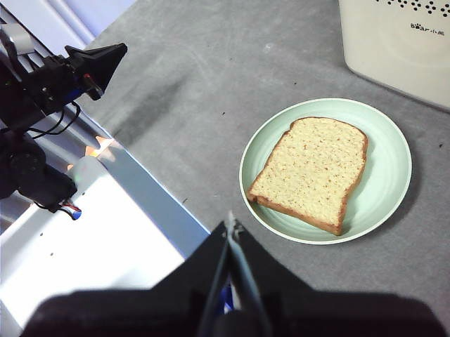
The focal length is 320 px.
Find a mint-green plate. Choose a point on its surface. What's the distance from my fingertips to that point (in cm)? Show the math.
Where the fingertips would meet: pixel (230, 228), depth: about 13.4 cm
Mint-green plate: pixel (380, 192), depth: about 35.9 cm
Forward = object depth - fingertip depth = 35.9 - 13.4 = 22.5 cm
Right of the fingertips: about 16.9 cm
Down from the fingertips: about 0.3 cm
Straight-line distance = sqrt(forward^2 + right^2 + down^2) = sqrt(22.5^2 + 16.9^2 + 0.3^2) = 28.1 cm
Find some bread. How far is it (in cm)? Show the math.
Position in the image: (306, 180)
Edge pixels: (272, 151), (356, 185)
Span in pixels = sqrt((356 - 272)^2 + (185 - 151)^2) = 91 px
Physical span: about 11.1 cm
Distance = focal length * physical span / span in pixels = 320 * 11.1 / 91 = 39.0 cm
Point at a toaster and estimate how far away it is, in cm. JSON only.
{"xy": [396, 40], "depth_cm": 33.8}
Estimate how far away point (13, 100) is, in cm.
37.9
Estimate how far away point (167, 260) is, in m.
0.417
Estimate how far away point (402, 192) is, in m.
0.333
